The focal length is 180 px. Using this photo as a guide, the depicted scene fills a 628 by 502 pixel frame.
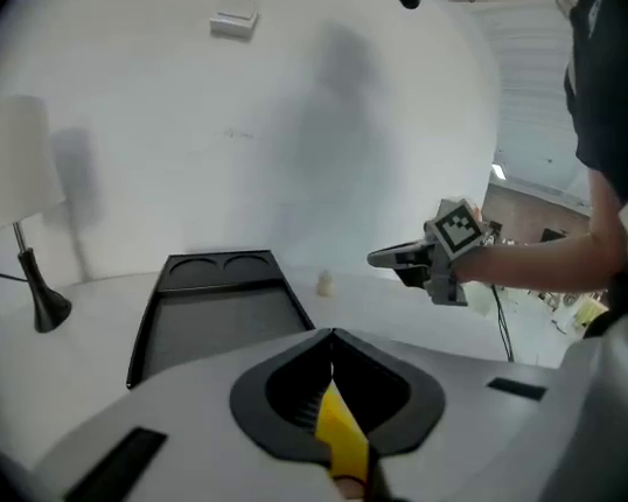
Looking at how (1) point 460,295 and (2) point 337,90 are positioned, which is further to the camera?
(2) point 337,90

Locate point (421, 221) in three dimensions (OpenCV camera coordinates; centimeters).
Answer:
(53.2, -14.5, 76.8)

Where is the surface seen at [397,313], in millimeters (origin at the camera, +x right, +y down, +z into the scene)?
(189, 146, 367)

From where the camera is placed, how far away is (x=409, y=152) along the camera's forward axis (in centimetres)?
55.2

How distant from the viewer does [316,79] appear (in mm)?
327

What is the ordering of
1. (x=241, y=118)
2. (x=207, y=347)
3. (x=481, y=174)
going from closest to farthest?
(x=207, y=347)
(x=241, y=118)
(x=481, y=174)

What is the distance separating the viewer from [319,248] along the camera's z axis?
0.55m

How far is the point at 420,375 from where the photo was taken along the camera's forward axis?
55mm

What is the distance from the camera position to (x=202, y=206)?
0.36 m

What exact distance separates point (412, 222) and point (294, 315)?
721 millimetres

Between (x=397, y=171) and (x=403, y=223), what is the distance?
0.779 ft

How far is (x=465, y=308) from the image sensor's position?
392 millimetres

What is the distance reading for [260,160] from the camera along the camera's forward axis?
37.1 cm

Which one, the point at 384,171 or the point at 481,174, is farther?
the point at 481,174

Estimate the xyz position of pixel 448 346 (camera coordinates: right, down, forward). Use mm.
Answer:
(272, 201, 279)

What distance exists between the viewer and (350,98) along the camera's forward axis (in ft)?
1.25

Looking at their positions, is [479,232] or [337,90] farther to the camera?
[337,90]

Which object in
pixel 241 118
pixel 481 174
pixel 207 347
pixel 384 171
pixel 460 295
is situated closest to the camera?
pixel 207 347

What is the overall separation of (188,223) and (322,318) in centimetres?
35.6

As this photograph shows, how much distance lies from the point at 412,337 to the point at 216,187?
52.0 cm

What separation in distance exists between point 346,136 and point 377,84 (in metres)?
0.21

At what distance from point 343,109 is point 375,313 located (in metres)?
0.53

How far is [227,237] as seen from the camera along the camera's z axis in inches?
16.12
